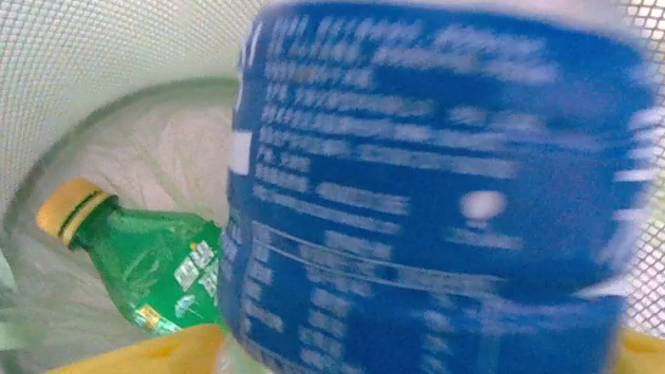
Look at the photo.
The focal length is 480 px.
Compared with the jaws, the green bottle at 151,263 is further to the left in the image.
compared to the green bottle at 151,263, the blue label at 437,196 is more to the right in this shot.
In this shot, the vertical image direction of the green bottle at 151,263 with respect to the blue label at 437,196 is down.
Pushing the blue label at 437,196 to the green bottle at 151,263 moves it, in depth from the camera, farther
